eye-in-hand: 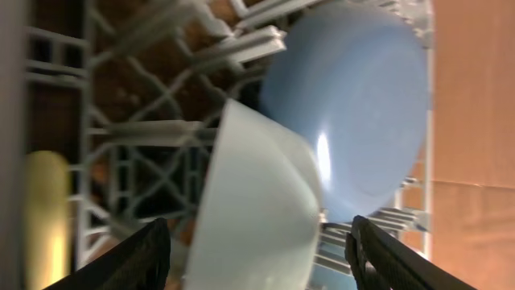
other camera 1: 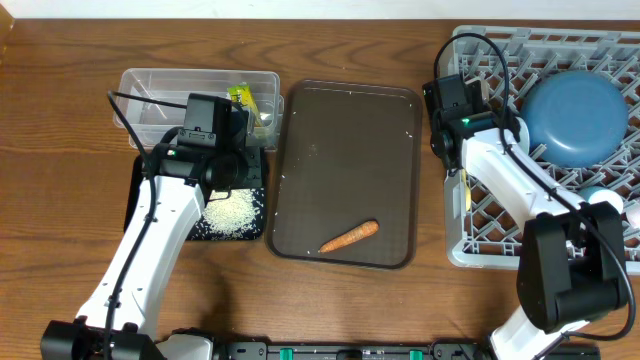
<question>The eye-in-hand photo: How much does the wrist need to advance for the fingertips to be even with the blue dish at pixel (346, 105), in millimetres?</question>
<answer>103 mm.</answer>
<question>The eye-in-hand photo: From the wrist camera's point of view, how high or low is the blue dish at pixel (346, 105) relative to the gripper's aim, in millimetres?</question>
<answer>Up by 21 mm.</answer>
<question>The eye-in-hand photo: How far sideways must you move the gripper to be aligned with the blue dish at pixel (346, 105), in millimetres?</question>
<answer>Right by 62 mm.</answer>
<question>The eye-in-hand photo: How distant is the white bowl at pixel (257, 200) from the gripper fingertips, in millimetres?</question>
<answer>15 mm.</answer>
